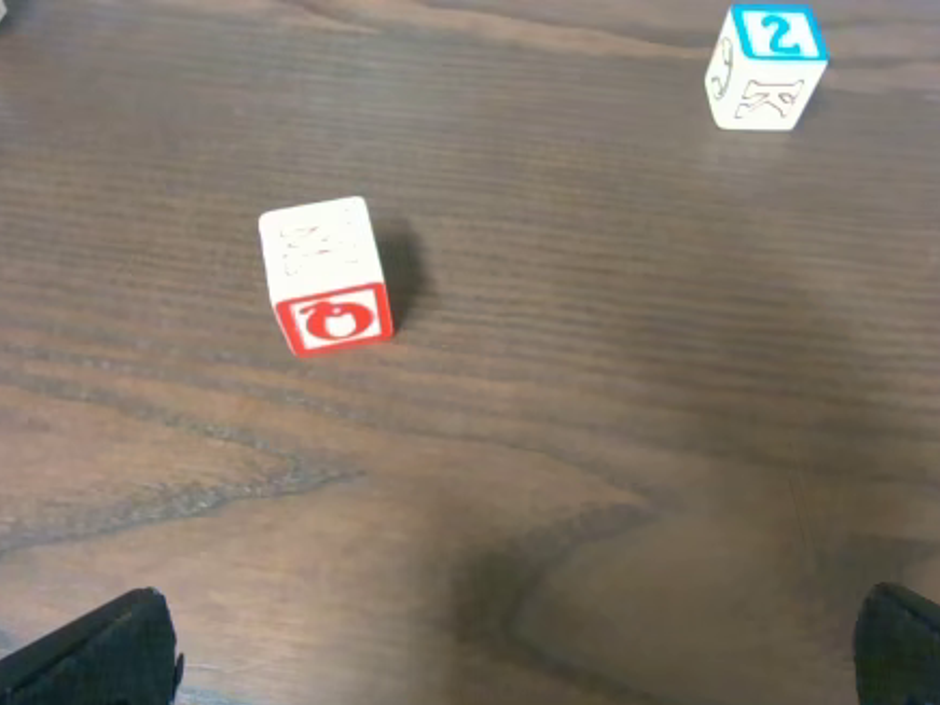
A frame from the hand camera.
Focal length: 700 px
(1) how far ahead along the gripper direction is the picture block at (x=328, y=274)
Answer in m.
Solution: 0.108 m.
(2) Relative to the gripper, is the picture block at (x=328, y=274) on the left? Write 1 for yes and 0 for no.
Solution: 1
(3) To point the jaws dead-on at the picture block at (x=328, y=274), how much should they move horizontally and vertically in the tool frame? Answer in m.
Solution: 0.047 m to the left and 0.021 m up.
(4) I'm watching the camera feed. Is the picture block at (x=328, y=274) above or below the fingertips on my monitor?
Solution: Above.
